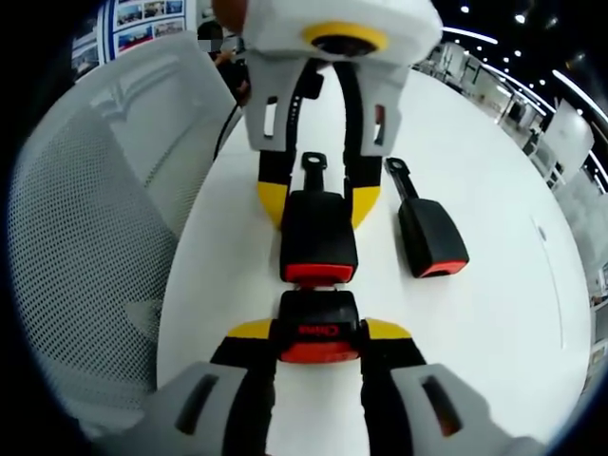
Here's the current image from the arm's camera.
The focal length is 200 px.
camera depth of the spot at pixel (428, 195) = 20.5 cm
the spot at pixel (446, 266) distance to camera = 13.0 cm
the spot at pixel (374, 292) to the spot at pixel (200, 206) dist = 17.1 cm
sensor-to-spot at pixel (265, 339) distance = 8.0 cm
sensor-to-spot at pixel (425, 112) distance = 38.3 cm
